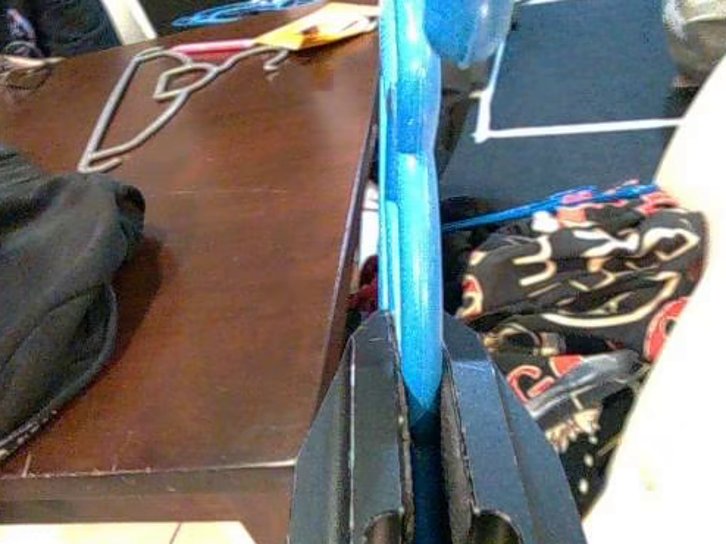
The point at [545, 456] and the point at [709, 131]: which of them is farther from the lens?
A) the point at [545, 456] B) the point at [709, 131]
B)

Quick sanity check: the point at [478, 353] more than 20 centimeters out from the camera?
A) No B) Yes
A)

Quick one: depth of the point at [516, 459]?
A) 7.3 centimeters B) 4.5 centimeters
A)

How far is the point at [385, 475] from where the picture was taken?
A) 13.4 centimeters B) 6.9 centimeters
B)

Find the distance between the point at [545, 456] and the point at [385, 475].
2.1 centimeters.

Please report the distance between the lens and the point at [516, 406].
A) 8.2 centimeters B) 4.3 centimeters C) 15.4 centimeters D) 29.1 centimeters
A)

